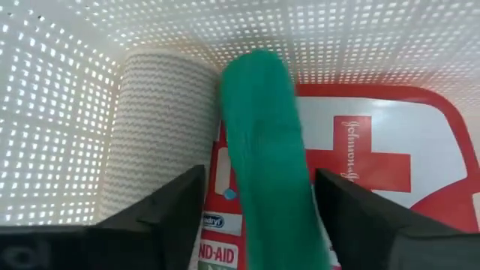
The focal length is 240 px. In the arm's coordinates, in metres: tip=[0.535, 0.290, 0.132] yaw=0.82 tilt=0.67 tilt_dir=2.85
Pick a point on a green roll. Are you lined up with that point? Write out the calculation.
Green roll: pixel (267, 150)
Going straight down, the gripper lands at: (264, 179)
Error right in the image ~ 0.005 m
Error up in the image ~ 0.011 m
Image right, in the arm's axes = (cos(yaw), sin(yaw)) = (cos(0.82), sin(0.82)) = (0.682, 0.731)
Image up, in the arm's axes = (-sin(yaw), cos(yaw)) = (-0.731, 0.682)
Move = error right * image right + error up * image up = 0.005 * (0.682, 0.731) + 0.011 * (-0.731, 0.682) = (-0.005, 0.011) m
New position = tip + move = (0.535, 0.290) + (-0.005, 0.011) = (0.530, 0.301) m
Distance to move = sqrt((-0.005)**2 + 0.011**2) = 0.012 m
Lined up (within 0.02 m)? 0.012 < 0.02, so yes
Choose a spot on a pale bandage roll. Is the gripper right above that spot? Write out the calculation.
Pale bandage roll: pixel (162, 128)
Going straight down, the gripper lands at: (264, 179)
Error right in the image ~ -0.047 m
Error up in the image ~ 0.025 m
Image right, in the arm's axes = (cos(yaw), sin(yaw)) = (cos(0.82), sin(0.82)) = (0.682, 0.731)
Image up, in the arm's axes = (-sin(yaw), cos(yaw)) = (-0.731, 0.682)
Move = error right * image right + error up * image up = -0.047 * (0.682, 0.731) + 0.025 * (-0.731, 0.682) = (-0.050, -0.017) m
New position = tip + move = (0.535, 0.290) + (-0.050, -0.017) = (0.485, 0.273) m
Distance to move = sqrt((-0.050)**2 + (-0.017)**2) = 0.053 m
Lined up (within 0.02 m)? 0.053 >= 0.02, so no
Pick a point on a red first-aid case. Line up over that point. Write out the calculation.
Red first-aid case: pixel (375, 157)
Going straight down, the gripper lands at: (264, 179)
Error right in the image ~ 0.050 m
Error up in the image ~ 0.011 m
Image right, in the arm's axes = (cos(yaw), sin(yaw)) = (cos(0.82), sin(0.82)) = (0.682, 0.731)
Image up, in the arm's axes = (-sin(yaw), cos(yaw)) = (-0.731, 0.682)
Move = error right * image right + error up * image up = 0.050 * (0.682, 0.731) + 0.011 * (-0.731, 0.682) = (0.026, 0.044) m
New position = tip + move = (0.535, 0.290) + (0.026, 0.044) = (0.561, 0.334) m
Distance to move = sqrt(0.026**2 + 0.044**2) = 0.051 m
Lined up before the move (within 0.02 m)? 0.051 >= 0.02, so no
